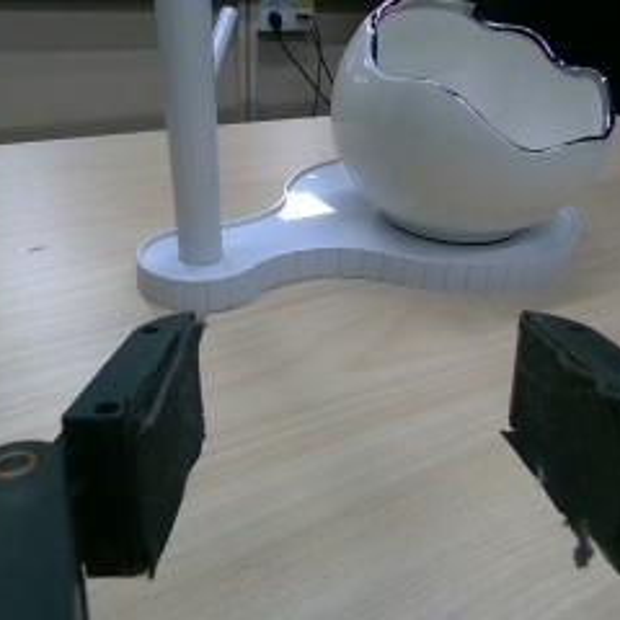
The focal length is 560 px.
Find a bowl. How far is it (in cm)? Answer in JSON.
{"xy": [474, 122], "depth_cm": 21.9}
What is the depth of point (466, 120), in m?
0.220
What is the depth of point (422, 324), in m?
0.239
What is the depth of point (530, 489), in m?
0.164
